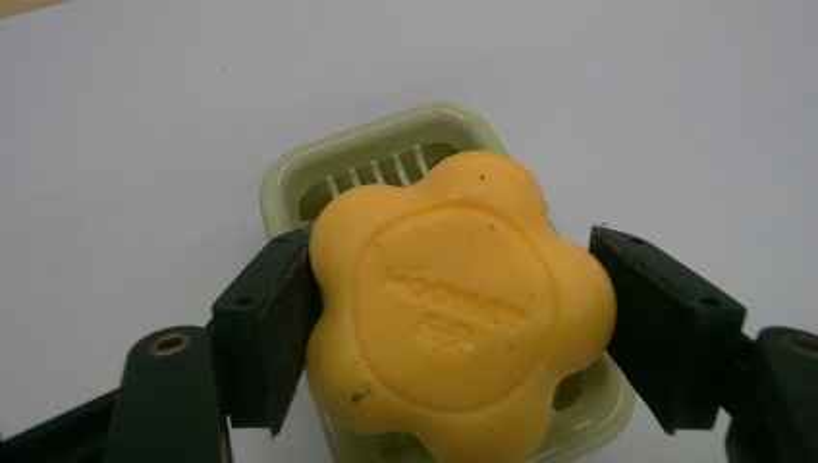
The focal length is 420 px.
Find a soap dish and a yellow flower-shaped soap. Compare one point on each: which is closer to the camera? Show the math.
Soap dish: pixel (386, 151), depth ≈ 15.5 cm
Yellow flower-shaped soap: pixel (469, 305), depth ≈ 7.2 cm
Depths: 7.2 < 15.5
Closer: yellow flower-shaped soap
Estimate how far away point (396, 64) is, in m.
0.21
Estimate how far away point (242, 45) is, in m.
0.22
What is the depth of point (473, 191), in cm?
7.5
